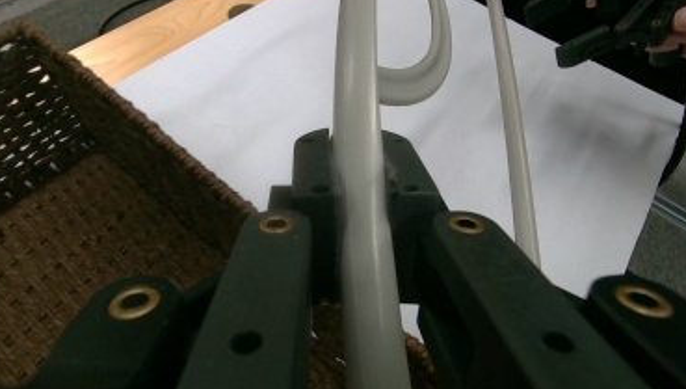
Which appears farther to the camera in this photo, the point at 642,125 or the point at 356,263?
the point at 642,125

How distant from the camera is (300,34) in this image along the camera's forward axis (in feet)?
1.61

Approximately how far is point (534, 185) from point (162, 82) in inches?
15.72

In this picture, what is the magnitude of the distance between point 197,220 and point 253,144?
119 millimetres

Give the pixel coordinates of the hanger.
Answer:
(369,259)

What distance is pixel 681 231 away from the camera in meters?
1.38

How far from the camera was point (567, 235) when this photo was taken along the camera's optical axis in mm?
394

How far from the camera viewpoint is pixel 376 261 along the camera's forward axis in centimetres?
8.4

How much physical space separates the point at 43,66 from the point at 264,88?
20.2 cm

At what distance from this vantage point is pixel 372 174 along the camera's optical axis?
9.4 centimetres

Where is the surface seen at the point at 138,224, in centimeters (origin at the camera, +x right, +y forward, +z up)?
(-16.8, 32.2, -2.4)

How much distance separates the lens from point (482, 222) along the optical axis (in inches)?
3.35

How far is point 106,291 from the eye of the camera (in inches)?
2.55

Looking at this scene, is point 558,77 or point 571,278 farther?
point 558,77

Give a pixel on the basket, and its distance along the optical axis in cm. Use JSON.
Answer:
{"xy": [32, 224], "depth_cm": 30.7}

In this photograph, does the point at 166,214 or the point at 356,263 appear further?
the point at 166,214

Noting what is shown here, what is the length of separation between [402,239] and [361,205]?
1.2cm

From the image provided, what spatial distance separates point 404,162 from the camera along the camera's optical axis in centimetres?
10.3

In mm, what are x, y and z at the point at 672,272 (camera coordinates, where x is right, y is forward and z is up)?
(1016, 1279, -242)
